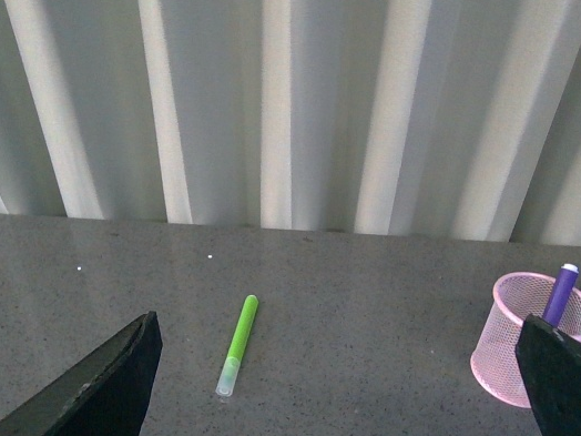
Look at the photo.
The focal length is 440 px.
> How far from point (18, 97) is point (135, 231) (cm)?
Estimated: 25.0 cm.
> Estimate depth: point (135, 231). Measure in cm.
Depth: 66.3 cm.
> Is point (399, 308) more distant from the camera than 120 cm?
no
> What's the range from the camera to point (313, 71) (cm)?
The depth is 55.7 cm.
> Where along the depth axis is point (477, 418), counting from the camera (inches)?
Approximately 15.5 in.
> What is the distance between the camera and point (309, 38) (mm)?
Somewhere near 531 mm.
